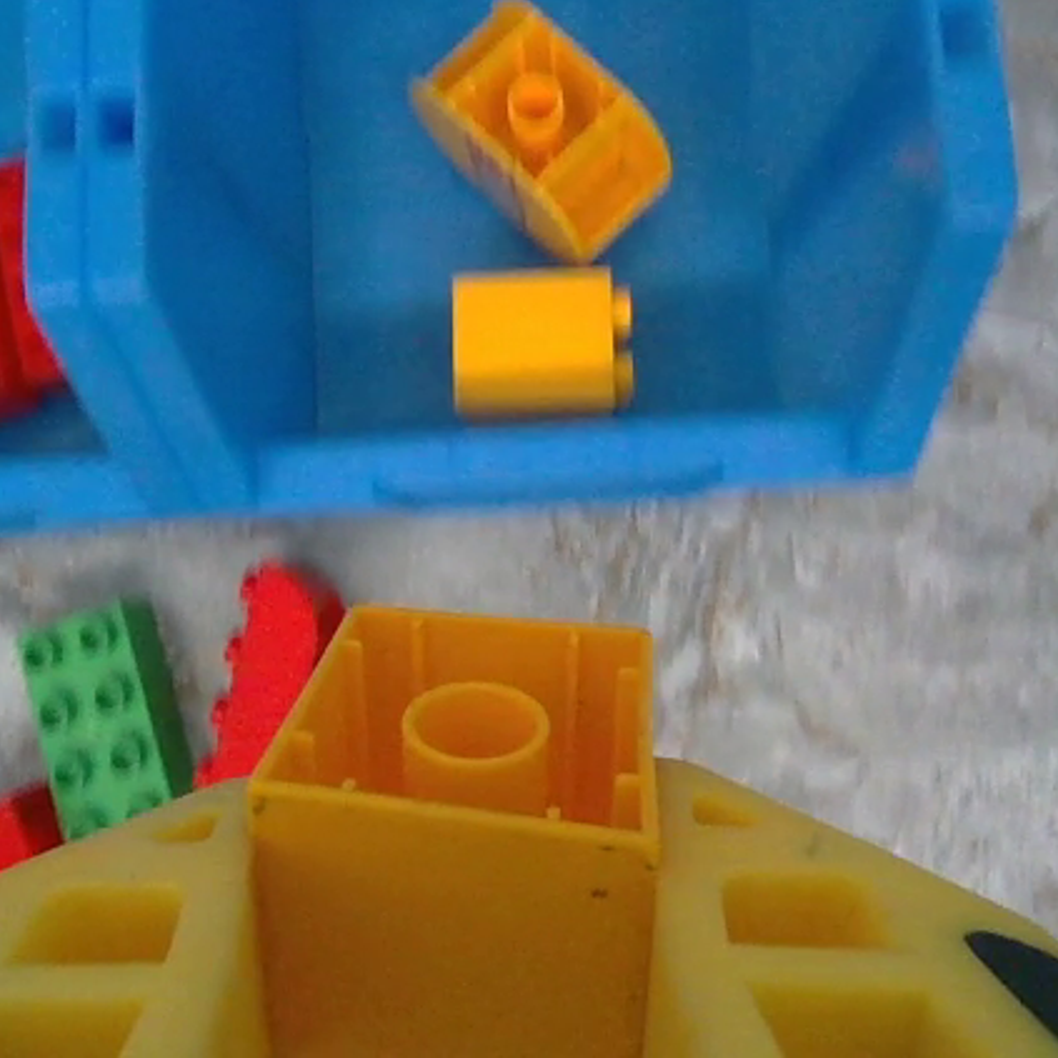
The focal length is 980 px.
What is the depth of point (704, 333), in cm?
26.1
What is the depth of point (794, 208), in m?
0.235
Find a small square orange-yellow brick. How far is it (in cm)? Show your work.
Pixel: (541, 333)
Endpoints: (453, 343), (621, 343)
Size in pixels = 621 - 453 = 168 px
Actual size: about 4.0 cm
Distance = focal length * actual size / size in pixels = 980 * 4.0 / 168 = 23.3 cm
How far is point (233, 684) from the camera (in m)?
0.238
